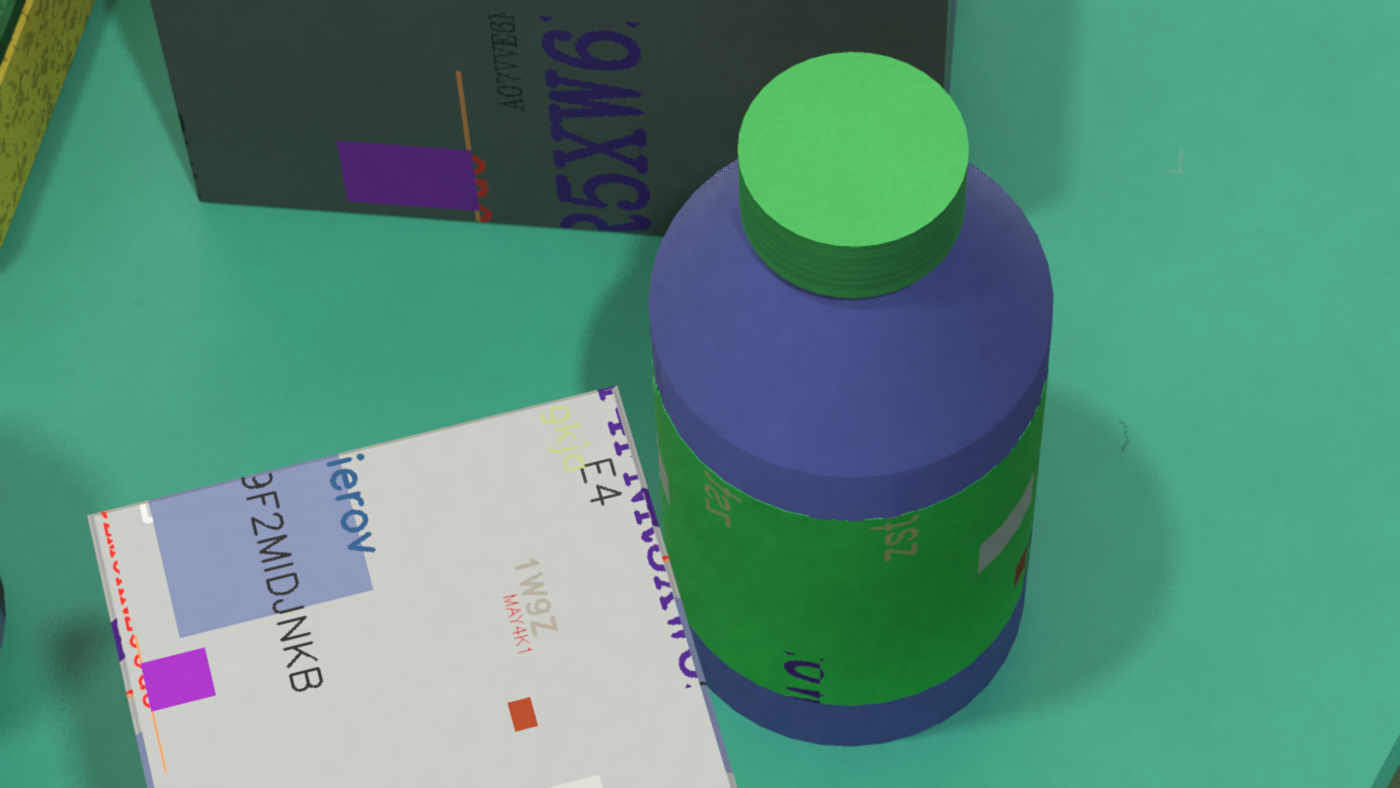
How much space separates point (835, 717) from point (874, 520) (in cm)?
6.4

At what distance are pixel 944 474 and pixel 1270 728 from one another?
0.10 m

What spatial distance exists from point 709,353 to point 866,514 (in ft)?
0.10

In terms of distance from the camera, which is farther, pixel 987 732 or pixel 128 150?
pixel 128 150

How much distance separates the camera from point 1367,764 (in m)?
0.62

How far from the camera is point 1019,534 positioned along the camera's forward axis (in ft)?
1.96

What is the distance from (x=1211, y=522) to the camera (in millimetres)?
645

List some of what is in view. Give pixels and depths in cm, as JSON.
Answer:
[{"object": "bottle", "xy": [850, 407], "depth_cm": 54.6}]

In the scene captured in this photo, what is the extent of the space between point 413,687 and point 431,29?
197 mm

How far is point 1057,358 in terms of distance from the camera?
660 mm

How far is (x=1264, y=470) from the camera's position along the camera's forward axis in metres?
0.65

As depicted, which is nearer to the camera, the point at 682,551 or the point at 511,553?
the point at 511,553

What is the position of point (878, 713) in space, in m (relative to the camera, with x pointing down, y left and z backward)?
(0.048, -0.027, -0.618)

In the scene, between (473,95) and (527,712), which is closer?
(527,712)

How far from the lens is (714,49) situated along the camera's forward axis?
624mm

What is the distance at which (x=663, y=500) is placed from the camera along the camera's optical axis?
60.4 cm

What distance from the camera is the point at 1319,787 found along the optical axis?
62.2cm

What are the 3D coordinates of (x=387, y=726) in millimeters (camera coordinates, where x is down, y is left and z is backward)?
(36, 34, -448)
